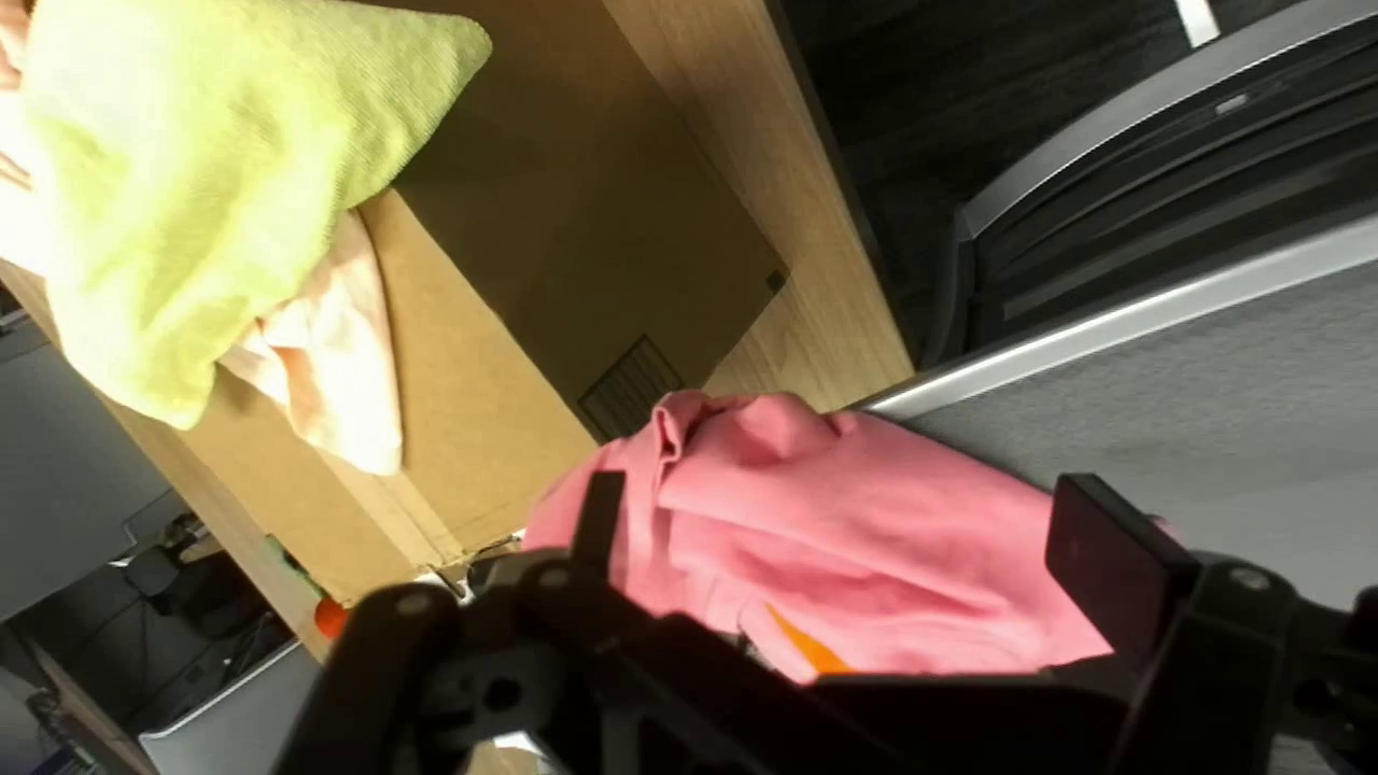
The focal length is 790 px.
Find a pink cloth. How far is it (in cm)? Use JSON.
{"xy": [811, 515], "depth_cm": 21.0}
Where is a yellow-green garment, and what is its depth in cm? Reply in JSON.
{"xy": [231, 114], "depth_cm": 33.6}
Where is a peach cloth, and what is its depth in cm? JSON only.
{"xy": [313, 353], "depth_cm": 43.6}
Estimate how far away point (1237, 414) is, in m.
0.18
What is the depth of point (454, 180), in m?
0.40
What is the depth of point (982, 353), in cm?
20.2
